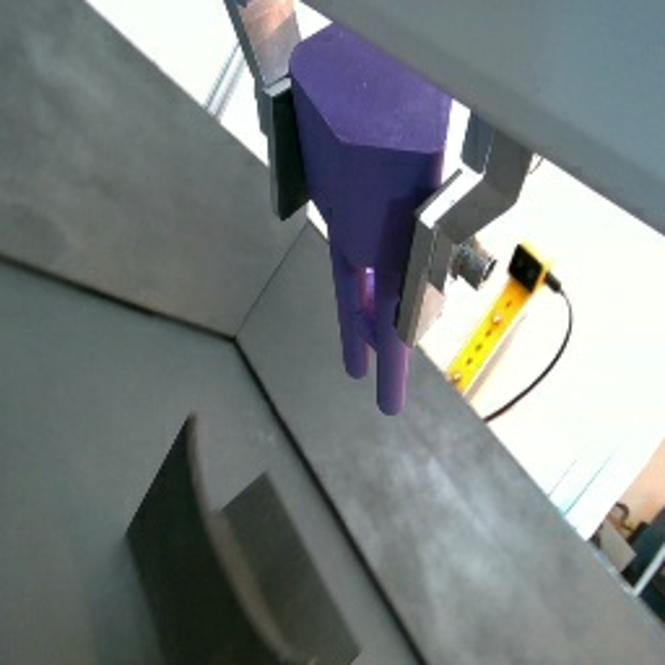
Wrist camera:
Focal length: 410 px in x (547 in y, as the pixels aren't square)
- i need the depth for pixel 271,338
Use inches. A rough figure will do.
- About 21 inches.
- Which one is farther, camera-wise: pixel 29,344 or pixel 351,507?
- Pixel 351,507.
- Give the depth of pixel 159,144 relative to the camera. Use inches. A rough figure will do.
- About 18 inches.
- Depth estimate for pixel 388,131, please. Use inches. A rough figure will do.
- About 5 inches.
